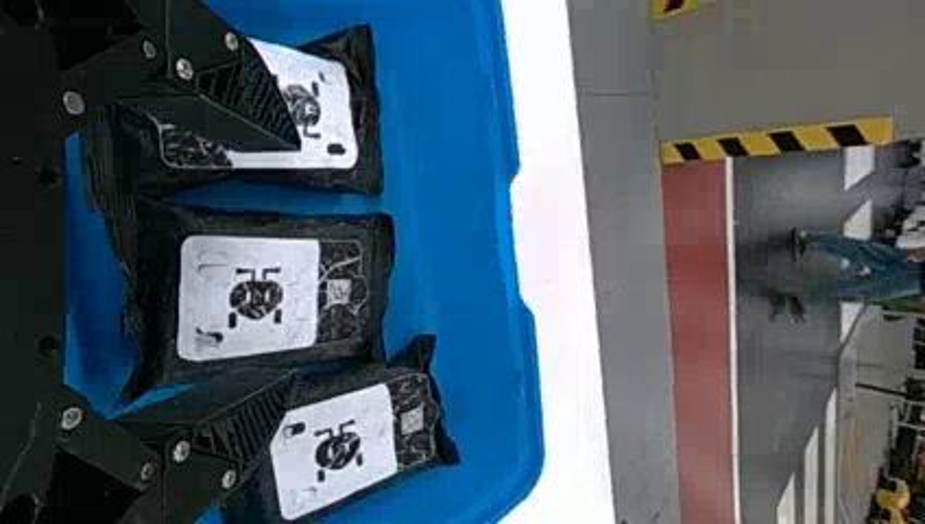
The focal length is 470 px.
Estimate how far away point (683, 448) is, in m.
2.569
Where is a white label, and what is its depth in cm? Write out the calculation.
Position in the image: (249, 278)
Edges: (181, 298), (318, 302)
Span in pixels = √((318 − 181)² + (302 − 298)²) = 137 px
Actual span ≈ 6.3 cm
Distance = focal length × actual span / span in pixels = 470 × 6.3 / 137 = 21.6 cm
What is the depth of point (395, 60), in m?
0.288
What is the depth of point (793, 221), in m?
3.951
